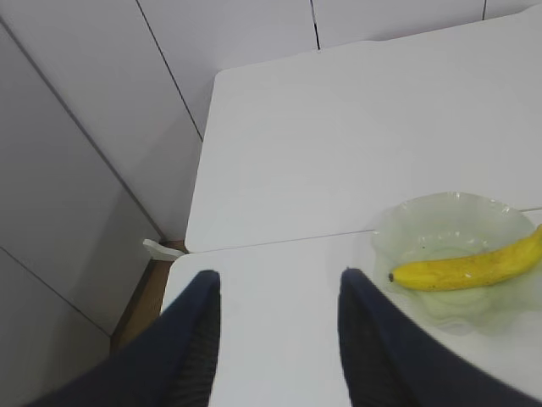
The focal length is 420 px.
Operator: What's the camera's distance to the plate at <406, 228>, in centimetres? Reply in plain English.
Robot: In this image, the depth of the plate at <406, 228> is roughly 60.9 cm.
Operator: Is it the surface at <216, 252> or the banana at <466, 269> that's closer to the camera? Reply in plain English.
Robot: Of the surface at <216, 252> and the banana at <466, 269>, the camera is closer to the banana at <466, 269>.
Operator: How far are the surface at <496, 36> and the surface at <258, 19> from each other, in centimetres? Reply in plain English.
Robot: Going straight from the surface at <496, 36> to the surface at <258, 19> covers 54.0 cm.
